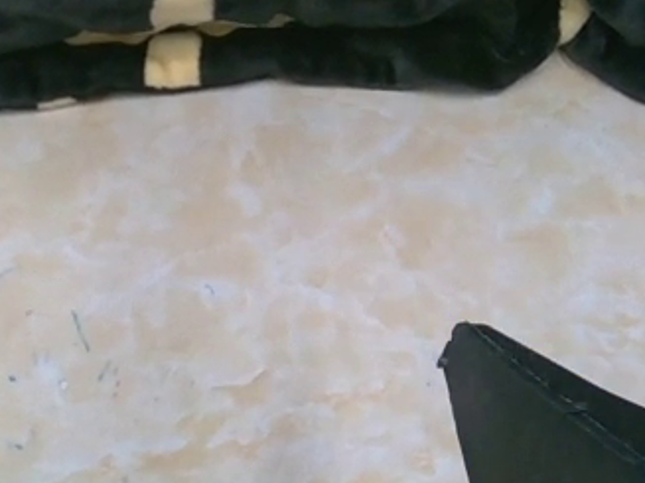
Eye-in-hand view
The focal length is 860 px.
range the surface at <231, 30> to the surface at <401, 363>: 215 mm
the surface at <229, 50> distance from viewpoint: 482 mm
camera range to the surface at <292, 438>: 378 mm
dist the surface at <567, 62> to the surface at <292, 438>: 269 mm
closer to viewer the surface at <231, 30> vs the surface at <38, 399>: The surface at <38, 399>
